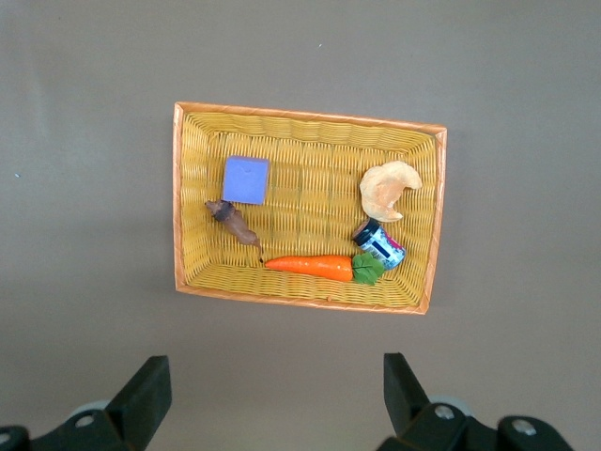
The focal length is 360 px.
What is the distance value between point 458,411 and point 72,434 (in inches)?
4.23

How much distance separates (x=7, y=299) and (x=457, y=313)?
2.521 ft

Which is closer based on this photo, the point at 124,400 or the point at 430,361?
the point at 124,400

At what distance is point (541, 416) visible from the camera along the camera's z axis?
63.5 centimetres

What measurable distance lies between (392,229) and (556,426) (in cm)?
46.5

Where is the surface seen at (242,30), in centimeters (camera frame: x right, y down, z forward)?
(-9.2, -30.1, 55.3)

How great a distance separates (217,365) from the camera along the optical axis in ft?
2.06

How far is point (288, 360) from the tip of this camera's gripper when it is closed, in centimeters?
49.3

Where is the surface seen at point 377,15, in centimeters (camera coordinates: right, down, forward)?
(11.3, -32.1, 54.7)

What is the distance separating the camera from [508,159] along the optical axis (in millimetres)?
574

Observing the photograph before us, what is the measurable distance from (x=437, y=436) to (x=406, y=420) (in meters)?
0.03

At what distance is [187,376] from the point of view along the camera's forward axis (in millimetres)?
633

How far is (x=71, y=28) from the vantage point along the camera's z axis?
0.56 metres

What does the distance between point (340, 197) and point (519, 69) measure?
1.108 feet

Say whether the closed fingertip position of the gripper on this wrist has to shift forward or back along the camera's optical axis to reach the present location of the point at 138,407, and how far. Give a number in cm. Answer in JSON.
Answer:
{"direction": "back", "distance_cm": 4.5}

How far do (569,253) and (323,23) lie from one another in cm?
54.2

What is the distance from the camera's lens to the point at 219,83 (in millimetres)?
564

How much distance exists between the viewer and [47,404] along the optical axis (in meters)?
0.64

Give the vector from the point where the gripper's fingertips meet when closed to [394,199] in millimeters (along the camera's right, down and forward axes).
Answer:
(149, -101, 385)

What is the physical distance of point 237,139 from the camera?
0.57m

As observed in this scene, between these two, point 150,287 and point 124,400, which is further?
point 150,287

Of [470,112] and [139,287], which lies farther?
[139,287]

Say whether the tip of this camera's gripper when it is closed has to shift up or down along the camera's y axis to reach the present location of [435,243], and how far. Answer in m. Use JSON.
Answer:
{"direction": "up", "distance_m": 0.035}

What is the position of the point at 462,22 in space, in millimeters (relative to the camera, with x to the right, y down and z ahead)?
(242, -311, 546)

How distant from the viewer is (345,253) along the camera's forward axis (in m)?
0.60
